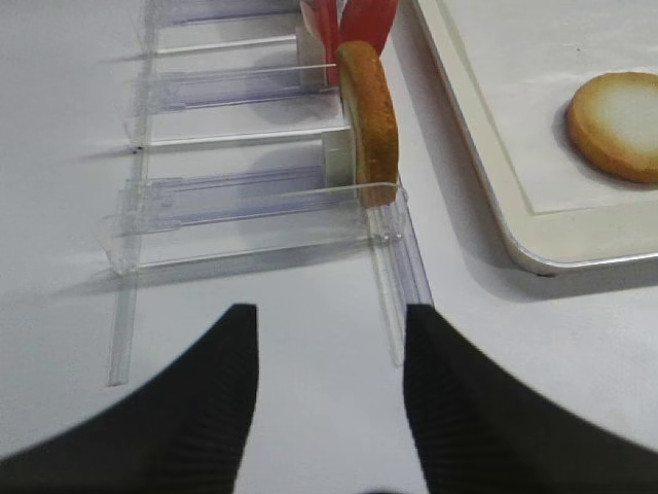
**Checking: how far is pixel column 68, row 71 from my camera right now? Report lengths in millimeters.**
approx. 427 millimeters

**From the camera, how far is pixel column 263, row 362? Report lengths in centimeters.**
approx. 28.6 centimeters

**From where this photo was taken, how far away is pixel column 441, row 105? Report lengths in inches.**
approx. 15.6 inches

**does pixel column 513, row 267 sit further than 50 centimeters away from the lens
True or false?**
false

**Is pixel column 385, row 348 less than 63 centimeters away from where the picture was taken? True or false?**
true

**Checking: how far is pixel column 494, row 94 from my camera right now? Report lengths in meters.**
approx. 0.398 meters

